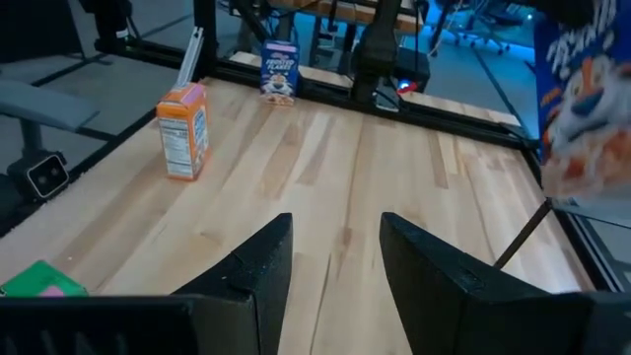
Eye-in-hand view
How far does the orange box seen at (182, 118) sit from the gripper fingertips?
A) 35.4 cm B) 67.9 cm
A
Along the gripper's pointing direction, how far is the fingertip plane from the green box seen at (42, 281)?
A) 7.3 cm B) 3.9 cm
A
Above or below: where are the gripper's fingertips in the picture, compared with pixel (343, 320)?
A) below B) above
B
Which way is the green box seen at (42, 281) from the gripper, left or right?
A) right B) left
B
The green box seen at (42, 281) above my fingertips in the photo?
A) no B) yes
A
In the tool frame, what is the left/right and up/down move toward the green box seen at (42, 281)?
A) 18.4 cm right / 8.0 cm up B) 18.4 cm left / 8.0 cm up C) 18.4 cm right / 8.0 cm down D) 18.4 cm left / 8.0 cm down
D
